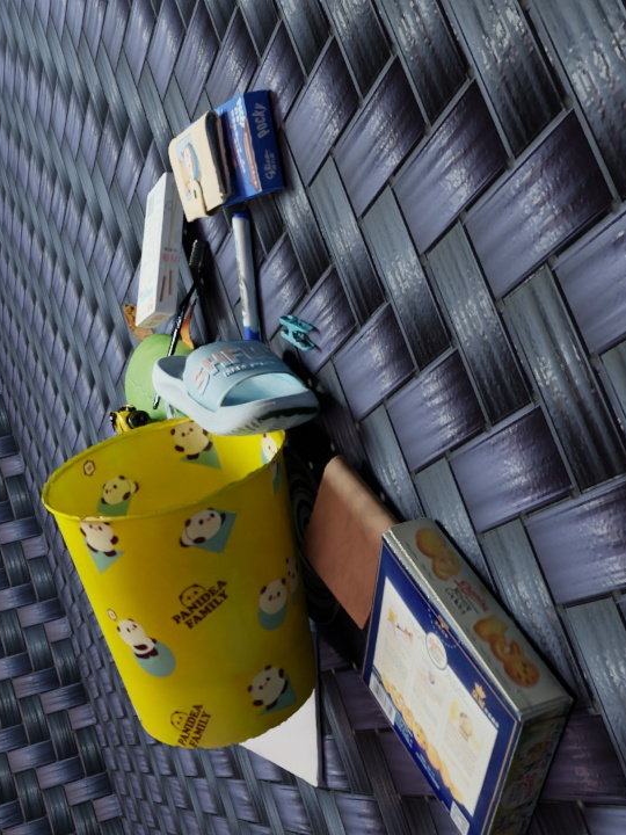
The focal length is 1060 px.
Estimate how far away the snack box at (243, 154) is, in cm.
97.3
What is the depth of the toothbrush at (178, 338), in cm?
113.8
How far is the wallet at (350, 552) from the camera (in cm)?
89.8
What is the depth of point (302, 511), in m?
1.01
